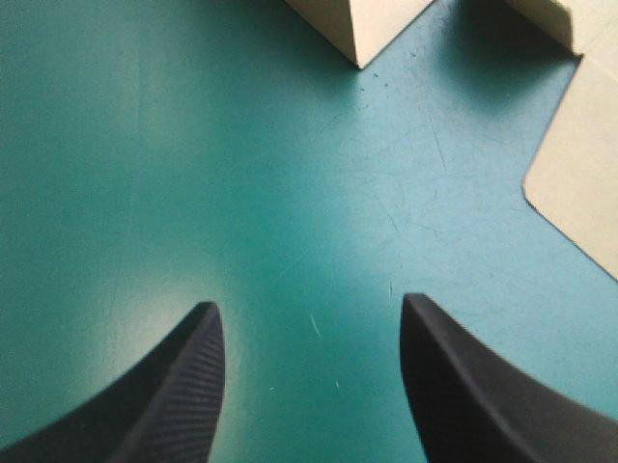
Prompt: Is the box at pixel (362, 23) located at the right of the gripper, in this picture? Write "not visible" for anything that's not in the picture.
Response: Yes.

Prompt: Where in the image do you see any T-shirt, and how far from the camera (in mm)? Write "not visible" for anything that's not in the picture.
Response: not visible

